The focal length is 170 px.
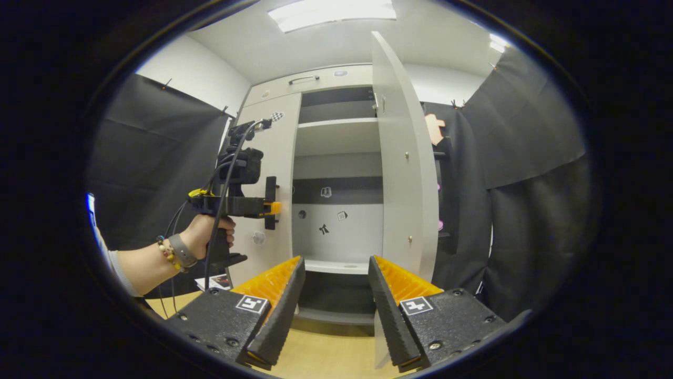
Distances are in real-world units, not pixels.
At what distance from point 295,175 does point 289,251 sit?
1.460 feet

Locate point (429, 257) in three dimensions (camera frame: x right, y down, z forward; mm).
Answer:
(80, 63, 122)

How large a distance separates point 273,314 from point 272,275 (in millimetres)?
49

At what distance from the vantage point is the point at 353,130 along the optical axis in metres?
0.455

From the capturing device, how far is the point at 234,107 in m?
1.083

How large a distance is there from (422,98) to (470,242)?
1159 mm

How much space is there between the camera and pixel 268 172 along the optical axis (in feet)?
1.422

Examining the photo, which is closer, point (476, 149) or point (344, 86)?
point (344, 86)

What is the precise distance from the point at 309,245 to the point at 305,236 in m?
0.048

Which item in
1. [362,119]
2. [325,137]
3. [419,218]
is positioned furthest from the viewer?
[325,137]

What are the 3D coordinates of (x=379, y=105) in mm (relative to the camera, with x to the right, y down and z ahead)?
(98, -236, 337)

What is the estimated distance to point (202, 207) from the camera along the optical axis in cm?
19.8

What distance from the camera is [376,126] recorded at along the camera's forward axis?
0.423m

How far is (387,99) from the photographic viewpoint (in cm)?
23.8

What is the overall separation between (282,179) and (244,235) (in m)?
0.223

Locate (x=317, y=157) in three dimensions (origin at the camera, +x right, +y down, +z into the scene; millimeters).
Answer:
(-89, -185, 734)

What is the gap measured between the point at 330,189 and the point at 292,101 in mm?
422

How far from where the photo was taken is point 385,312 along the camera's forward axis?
73 mm

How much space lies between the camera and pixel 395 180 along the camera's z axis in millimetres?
248

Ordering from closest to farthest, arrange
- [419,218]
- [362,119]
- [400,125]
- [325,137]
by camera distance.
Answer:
[419,218], [400,125], [362,119], [325,137]

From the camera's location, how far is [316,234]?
0.701 m

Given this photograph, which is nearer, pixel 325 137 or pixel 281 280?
pixel 281 280

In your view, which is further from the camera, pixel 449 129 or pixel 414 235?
pixel 449 129
